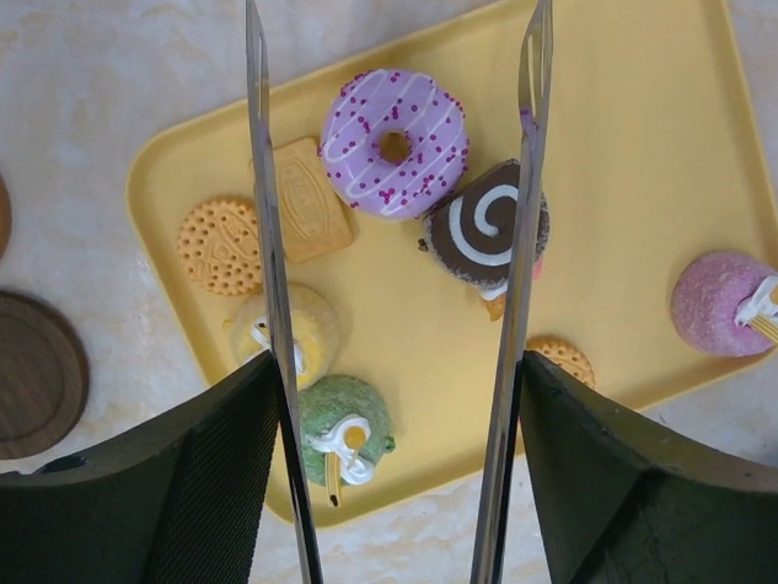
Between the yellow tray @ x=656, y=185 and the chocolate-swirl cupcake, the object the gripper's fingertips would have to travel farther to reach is the yellow tray.
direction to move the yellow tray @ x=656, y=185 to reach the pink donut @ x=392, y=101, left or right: left
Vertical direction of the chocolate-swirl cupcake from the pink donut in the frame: down
